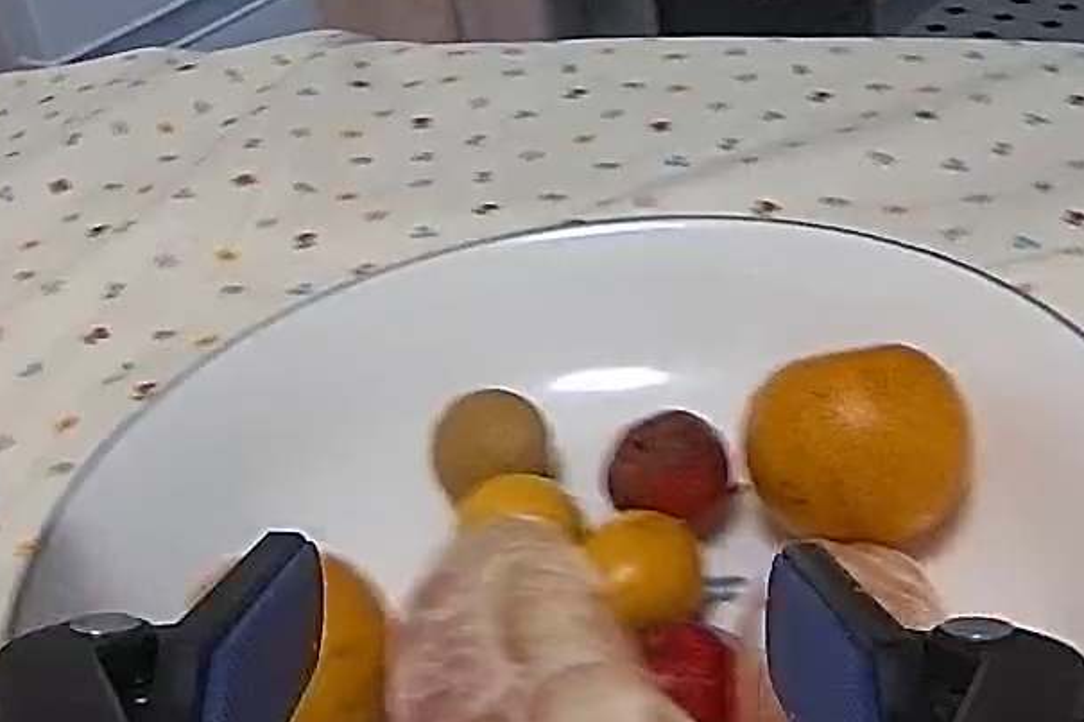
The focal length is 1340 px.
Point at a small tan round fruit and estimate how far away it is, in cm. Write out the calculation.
Location: (484, 434)
Endpoints: (433, 456), (545, 423)
Size in pixels = sqrt((545 - 433)**2 + (456 - 423)**2) = 117 px
Physical size ~ 2.4 cm
Depth = focal length * physical size / size in pixels = 1340 * 2.4 / 117 = 27.5 cm
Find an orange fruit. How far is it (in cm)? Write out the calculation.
Location: (862, 441)
Endpoints: (744, 445), (973, 445)
Size in pixels = 973 - 744 = 229 px
Physical size ~ 4.2 cm
Depth = focal length * physical size / size in pixels = 1340 * 4.2 / 229 = 24.6 cm
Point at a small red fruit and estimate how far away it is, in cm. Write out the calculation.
Location: (663, 466)
Endpoints: (614, 448), (729, 483)
Size in pixels = sqrt((729 - 614)**2 + (483 - 448)**2) = 120 px
Physical size ~ 2.3 cm
Depth = focal length * physical size / size in pixels = 1340 * 2.3 / 120 = 25.7 cm
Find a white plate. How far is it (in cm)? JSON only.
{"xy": [613, 319], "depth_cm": 29.7}
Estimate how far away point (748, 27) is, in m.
1.903
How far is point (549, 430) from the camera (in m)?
0.273
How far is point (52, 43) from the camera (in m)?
1.091
